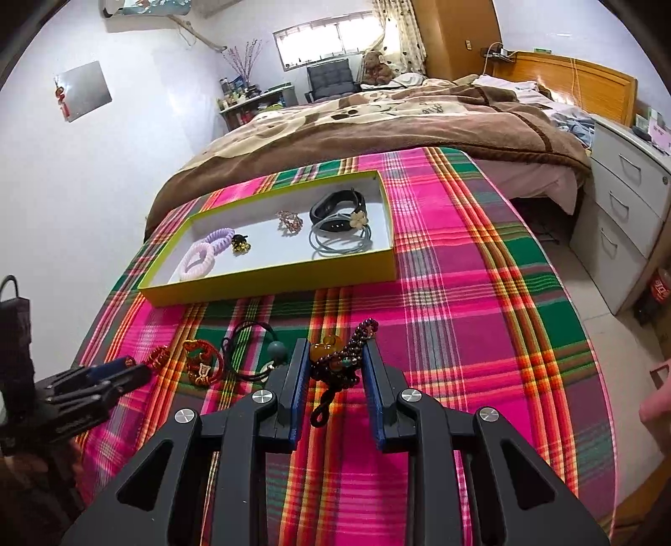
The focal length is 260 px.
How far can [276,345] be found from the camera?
0.172 metres

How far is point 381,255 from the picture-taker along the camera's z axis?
181 mm

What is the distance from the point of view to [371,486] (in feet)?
0.342

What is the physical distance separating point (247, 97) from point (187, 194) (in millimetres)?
2212

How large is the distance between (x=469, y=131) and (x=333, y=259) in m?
0.718

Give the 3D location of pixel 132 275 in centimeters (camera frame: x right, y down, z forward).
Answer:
(-33.5, -1.1, 33.6)

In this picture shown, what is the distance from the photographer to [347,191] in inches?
11.28

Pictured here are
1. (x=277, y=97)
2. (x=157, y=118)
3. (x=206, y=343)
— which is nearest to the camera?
(x=206, y=343)

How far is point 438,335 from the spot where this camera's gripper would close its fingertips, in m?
0.075

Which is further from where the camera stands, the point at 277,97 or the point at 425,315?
the point at 277,97

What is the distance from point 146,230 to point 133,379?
0.925 m

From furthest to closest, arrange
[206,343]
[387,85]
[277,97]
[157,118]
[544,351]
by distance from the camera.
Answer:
[277,97] → [387,85] → [157,118] → [206,343] → [544,351]

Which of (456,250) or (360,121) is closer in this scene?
(456,250)

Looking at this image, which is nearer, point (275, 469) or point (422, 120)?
point (275, 469)

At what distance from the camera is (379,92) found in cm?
115.1

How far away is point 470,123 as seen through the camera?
61.6 centimetres

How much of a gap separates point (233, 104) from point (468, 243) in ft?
9.651

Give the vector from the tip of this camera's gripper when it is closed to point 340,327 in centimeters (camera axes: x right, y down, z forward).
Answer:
(0.4, -0.4, 5.3)

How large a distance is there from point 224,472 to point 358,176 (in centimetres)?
30.0

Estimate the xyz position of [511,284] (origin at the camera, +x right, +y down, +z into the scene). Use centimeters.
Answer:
(13.8, 0.2, 16.6)

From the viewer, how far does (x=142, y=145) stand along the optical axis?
1.250 meters

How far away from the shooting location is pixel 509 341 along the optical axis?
5.46 inches

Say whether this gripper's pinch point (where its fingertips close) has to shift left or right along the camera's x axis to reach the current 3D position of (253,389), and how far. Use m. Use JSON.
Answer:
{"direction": "left", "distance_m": 0.056}

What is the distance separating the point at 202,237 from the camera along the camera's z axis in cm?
34.4

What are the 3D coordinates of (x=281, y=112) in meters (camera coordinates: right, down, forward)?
(-0.358, -1.155, 1.466)

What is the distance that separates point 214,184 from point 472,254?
795 millimetres

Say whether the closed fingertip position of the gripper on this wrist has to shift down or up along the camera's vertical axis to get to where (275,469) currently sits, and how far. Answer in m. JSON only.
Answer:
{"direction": "down", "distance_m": 0.074}
